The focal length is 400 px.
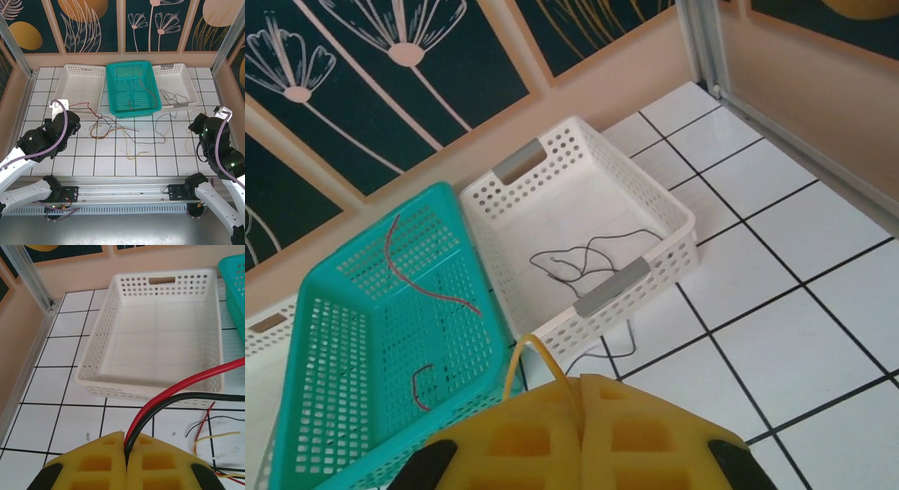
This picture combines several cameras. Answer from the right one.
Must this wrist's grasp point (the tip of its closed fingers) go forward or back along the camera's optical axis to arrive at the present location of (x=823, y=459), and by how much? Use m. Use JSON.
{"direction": "forward", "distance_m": 0.207}

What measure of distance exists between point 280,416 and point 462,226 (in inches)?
10.98

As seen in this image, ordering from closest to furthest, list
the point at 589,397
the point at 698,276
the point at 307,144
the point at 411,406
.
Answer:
the point at 589,397
the point at 698,276
the point at 411,406
the point at 307,144

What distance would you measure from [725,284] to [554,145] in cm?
31.4

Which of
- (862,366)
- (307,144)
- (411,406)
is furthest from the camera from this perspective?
(307,144)

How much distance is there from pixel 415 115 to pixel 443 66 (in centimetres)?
8.2

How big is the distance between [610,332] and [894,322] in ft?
0.83

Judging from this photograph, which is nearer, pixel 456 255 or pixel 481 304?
pixel 481 304

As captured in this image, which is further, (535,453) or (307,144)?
(307,144)

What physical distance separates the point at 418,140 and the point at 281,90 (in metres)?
0.17

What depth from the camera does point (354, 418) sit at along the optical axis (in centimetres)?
47.9

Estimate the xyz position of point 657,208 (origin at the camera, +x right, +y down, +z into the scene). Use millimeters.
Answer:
(100, -47, 470)

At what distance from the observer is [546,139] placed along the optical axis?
58.0 cm

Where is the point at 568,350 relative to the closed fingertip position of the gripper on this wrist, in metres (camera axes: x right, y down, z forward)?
(-0.006, 0.073, 0.336)

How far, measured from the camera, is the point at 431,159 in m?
0.63

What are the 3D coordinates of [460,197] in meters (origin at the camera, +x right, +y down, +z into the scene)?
(-0.157, -0.075, 0.574)

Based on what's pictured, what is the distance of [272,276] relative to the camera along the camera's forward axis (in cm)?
68.0

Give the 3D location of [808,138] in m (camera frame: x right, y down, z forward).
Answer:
(0.301, -0.141, 0.508)

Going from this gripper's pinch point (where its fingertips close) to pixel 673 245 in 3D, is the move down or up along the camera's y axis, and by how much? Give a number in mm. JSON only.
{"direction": "up", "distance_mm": 39}

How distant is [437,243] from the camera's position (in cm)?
61.9

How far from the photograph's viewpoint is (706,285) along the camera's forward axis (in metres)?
0.42

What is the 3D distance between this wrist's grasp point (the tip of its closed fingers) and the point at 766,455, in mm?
300

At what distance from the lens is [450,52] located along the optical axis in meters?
0.54

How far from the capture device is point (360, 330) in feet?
1.92

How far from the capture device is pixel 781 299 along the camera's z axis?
38.4cm

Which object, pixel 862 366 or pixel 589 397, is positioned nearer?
pixel 589 397

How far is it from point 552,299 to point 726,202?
0.24 m
